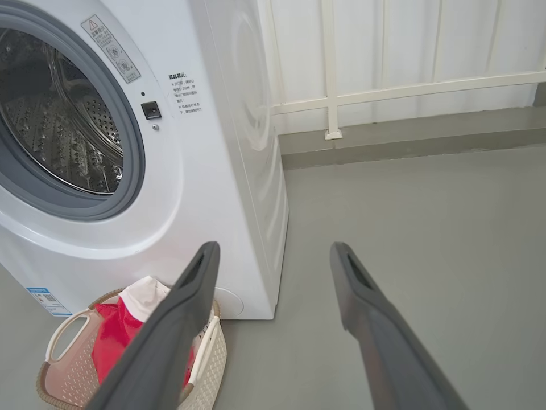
Report the depth difference of point column 371, row 35 with respect to point column 43, row 365. Approx. 646mm
How much distance separates the camera from point column 372, row 77? Approx. 1185mm
Would you say the white railing @ column 442, row 86 or point column 252, row 206 is farther from the camera? The white railing @ column 442, row 86
